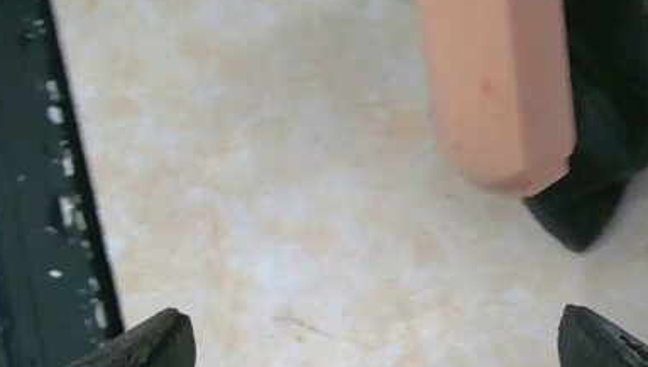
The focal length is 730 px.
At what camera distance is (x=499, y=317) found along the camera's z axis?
12.95 inches

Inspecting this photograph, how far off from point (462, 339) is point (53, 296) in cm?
23.0

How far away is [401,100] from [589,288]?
0.131 metres

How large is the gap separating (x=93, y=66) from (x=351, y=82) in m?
0.163

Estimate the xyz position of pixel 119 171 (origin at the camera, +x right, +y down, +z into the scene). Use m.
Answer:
(-0.113, -0.006, 0.425)

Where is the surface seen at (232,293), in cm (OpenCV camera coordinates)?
(-4.6, 5.7, 38.1)

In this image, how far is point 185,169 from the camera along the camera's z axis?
40.9cm

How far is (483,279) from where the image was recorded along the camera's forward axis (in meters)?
0.336

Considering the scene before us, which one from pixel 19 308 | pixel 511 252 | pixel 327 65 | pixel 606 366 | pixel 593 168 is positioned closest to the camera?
pixel 606 366

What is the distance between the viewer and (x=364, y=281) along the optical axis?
1.170 feet

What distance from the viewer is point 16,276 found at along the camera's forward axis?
0.429m

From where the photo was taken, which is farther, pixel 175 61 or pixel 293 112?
pixel 175 61

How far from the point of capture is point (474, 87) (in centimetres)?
10.4

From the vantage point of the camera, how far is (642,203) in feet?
1.043

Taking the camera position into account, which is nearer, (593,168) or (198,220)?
(593,168)

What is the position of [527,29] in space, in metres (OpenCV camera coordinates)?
(0.028, -0.021, 0.098)

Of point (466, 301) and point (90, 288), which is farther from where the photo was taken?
point (90, 288)

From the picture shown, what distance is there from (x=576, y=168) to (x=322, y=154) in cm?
13.7

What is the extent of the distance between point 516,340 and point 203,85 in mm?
220

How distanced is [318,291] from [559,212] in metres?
0.128

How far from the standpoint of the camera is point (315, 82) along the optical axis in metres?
0.393

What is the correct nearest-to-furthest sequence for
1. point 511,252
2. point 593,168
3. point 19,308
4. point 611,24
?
point 611,24, point 593,168, point 511,252, point 19,308

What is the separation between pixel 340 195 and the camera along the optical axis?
1.221ft
